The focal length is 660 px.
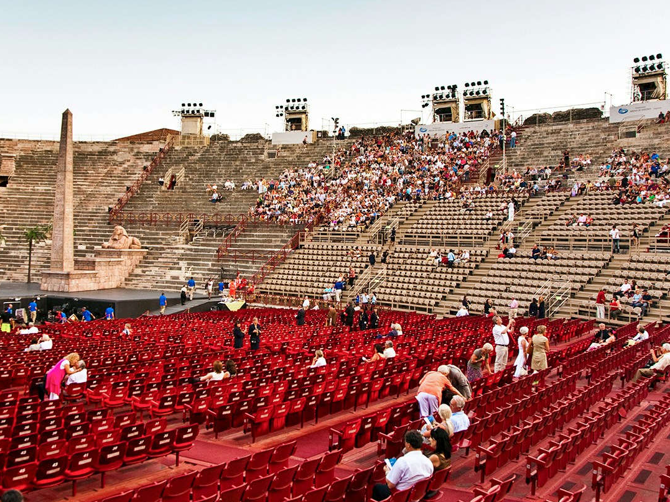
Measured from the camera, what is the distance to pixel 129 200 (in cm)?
5252

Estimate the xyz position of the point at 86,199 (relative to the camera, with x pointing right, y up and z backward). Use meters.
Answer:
(-20.62, 4.30, -53.51)

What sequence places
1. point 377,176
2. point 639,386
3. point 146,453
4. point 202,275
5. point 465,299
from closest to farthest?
point 146,453 < point 639,386 < point 465,299 < point 202,275 < point 377,176

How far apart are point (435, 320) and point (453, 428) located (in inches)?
629

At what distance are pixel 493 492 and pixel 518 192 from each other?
122 ft

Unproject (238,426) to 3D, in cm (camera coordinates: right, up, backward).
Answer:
(-173, -313, -1181)

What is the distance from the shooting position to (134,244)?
43450mm

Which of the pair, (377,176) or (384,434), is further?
(377,176)

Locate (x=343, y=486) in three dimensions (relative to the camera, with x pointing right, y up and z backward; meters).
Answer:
(0.08, -2.60, -7.38)

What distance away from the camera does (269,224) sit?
4653cm

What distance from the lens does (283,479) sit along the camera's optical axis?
764cm

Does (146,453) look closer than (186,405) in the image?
Yes

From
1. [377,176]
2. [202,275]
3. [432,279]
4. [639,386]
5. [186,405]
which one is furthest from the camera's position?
[377,176]

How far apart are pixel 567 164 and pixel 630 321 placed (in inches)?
798

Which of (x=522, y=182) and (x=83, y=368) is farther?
(x=522, y=182)

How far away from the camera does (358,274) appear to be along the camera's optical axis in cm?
3746

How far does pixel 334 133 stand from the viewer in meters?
61.3

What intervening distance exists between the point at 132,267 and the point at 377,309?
18.1m

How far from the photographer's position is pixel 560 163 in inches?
1804

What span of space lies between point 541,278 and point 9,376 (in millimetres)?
24768

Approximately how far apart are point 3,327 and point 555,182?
109 feet

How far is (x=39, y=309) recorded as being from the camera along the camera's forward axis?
32117 mm

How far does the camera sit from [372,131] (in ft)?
197
